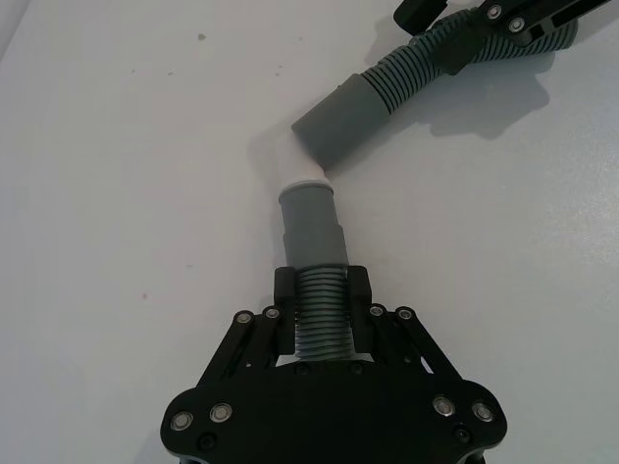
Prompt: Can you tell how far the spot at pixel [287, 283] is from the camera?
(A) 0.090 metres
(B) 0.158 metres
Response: B

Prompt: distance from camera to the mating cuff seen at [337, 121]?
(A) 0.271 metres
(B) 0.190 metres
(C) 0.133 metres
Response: B

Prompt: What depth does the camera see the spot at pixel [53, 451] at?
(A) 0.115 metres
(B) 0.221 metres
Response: B

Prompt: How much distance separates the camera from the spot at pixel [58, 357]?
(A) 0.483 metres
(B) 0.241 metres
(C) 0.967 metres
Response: B

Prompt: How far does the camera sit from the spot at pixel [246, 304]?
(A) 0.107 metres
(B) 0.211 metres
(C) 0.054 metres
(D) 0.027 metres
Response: B

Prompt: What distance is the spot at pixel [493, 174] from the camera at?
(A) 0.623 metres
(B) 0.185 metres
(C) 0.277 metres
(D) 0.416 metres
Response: B

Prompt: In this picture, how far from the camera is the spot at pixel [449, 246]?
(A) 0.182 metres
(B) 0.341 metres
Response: A

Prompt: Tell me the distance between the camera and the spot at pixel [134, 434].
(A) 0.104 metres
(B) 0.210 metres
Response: B

